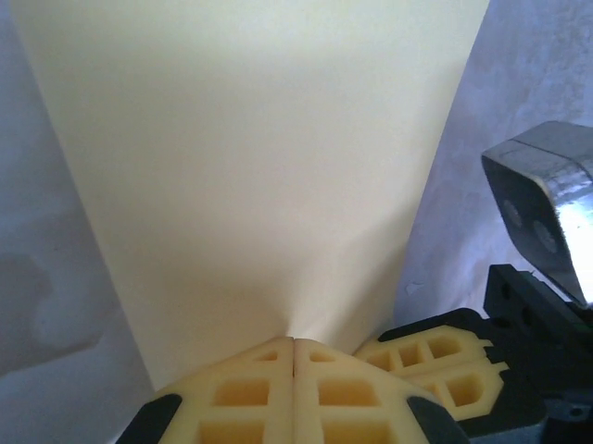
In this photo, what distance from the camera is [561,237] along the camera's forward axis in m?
0.091

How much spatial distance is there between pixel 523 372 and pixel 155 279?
108 millimetres

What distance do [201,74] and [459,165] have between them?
0.484 ft

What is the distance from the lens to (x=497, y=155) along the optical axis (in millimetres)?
113

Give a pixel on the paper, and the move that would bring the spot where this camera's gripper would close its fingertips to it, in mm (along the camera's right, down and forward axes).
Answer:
(260, 166), offset (-9, -50, 6)

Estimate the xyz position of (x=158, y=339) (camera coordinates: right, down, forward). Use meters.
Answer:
(-0.032, 0.028, 0.088)

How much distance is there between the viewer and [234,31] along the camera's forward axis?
0.289 ft

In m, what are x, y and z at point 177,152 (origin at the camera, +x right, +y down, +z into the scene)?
(-0.026, -0.017, 0.084)

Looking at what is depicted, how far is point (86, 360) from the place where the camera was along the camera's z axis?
0.254 feet

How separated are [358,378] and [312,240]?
0.175ft

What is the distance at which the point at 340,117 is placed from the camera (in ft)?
0.387

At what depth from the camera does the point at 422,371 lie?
0.122 meters

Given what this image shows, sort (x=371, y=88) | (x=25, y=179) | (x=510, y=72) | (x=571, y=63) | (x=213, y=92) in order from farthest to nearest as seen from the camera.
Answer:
1. (x=571, y=63)
2. (x=510, y=72)
3. (x=371, y=88)
4. (x=213, y=92)
5. (x=25, y=179)

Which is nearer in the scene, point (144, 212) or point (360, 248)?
point (144, 212)

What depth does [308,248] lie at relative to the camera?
0.118m

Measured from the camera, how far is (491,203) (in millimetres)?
225

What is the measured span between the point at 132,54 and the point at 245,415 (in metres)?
0.072

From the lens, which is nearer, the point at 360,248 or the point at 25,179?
the point at 25,179
